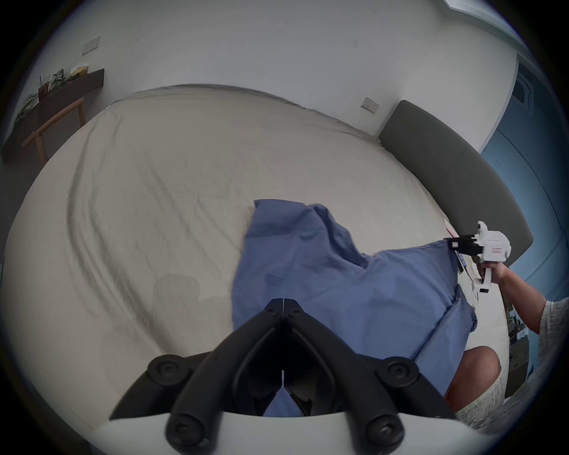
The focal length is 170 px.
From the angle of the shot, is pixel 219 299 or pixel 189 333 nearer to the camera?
pixel 189 333

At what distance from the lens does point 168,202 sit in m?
0.212

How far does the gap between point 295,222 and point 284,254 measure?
5.4cm

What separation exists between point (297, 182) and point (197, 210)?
0.209 metres

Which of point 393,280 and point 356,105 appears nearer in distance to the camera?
point 393,280

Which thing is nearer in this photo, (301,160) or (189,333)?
(189,333)

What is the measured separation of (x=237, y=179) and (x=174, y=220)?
138 millimetres

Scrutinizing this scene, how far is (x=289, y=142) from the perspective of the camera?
18.63 inches

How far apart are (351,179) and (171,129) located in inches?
20.84

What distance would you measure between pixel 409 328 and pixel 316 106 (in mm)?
1340

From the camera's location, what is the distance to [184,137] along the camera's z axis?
1.074 ft

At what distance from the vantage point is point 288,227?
0.771 ft

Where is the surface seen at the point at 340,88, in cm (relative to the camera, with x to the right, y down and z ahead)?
(40.7, -101.8, 90.6)

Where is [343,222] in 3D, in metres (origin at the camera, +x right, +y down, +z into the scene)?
(0.116, -0.012, 0.318)

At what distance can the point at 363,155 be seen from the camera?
0.677m

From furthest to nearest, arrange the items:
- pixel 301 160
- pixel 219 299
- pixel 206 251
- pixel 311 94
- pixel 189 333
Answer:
pixel 311 94 > pixel 301 160 > pixel 206 251 > pixel 219 299 > pixel 189 333

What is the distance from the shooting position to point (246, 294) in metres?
0.174

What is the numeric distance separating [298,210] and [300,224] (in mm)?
21

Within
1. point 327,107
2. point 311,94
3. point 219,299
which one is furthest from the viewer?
point 327,107

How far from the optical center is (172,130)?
13.21 inches

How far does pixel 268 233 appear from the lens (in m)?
0.222

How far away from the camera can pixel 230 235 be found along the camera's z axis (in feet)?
0.720

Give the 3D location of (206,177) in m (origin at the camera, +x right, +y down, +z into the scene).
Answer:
(-0.138, -0.090, 0.270)
